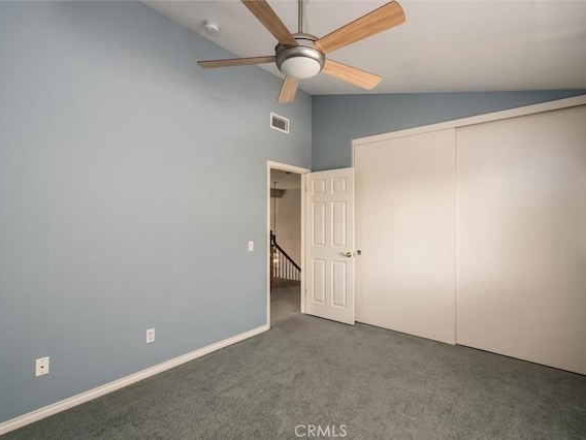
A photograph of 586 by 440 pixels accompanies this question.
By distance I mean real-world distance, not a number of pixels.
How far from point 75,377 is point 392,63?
3.63 meters

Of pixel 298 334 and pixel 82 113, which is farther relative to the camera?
pixel 298 334

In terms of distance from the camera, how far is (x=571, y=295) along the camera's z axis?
8.13ft

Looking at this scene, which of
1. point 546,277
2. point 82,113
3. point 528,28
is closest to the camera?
point 528,28

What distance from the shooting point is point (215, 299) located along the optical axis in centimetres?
305

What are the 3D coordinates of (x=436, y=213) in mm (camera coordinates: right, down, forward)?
(1608, -75, 3194)

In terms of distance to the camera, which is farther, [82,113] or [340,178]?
[340,178]

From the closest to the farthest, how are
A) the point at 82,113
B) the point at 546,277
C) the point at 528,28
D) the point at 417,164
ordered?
1. the point at 528,28
2. the point at 82,113
3. the point at 546,277
4. the point at 417,164

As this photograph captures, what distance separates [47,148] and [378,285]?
3425 millimetres

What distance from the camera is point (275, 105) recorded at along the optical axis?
3664 mm

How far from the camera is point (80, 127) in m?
2.17

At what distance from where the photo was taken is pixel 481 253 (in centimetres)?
293

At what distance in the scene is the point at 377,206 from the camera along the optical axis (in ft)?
11.9

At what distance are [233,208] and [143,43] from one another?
1644 mm

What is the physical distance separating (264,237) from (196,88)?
1.75 m

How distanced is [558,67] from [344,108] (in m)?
2.24

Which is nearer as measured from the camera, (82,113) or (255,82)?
(82,113)

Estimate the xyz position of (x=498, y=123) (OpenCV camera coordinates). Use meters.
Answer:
(2.05, -0.96, 2.83)

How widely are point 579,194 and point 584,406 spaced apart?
1.66 m

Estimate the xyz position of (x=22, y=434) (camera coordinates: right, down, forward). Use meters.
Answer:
(-1.68, 1.33, 1.88)

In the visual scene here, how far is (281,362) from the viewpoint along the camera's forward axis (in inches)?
109

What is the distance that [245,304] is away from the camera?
3343 millimetres

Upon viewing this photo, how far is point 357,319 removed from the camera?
3.81 meters
